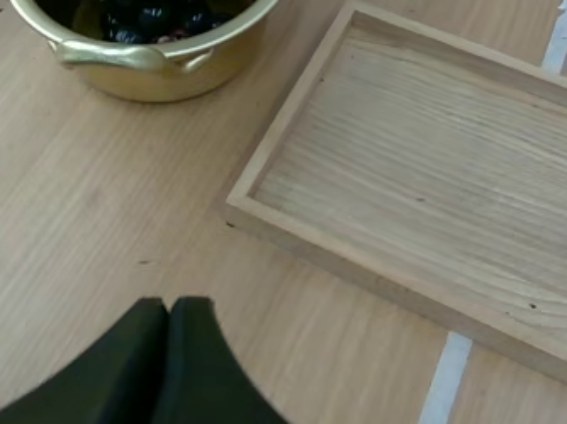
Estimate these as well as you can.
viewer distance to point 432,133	379 millimetres
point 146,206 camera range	362 millimetres
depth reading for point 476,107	387 millimetres
